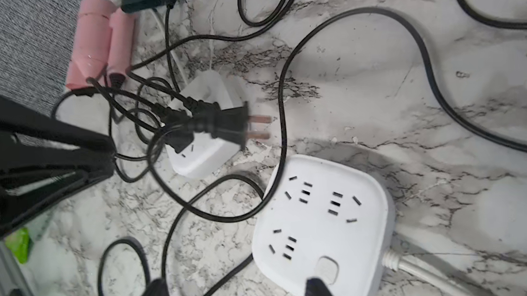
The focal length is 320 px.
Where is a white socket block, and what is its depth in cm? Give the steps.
Pixel: (326, 220)
Edges: (262, 210), (383, 252)
Size in the image = sqrt((383 - 262)^2 + (252 - 210)^2) = 128 px
Real size: about 9.5 cm
Depth = focal length * real size / size in the image = 320 * 9.5 / 128 = 23.8 cm
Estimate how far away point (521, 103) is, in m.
0.22
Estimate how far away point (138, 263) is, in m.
0.38
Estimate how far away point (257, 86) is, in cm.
36.2
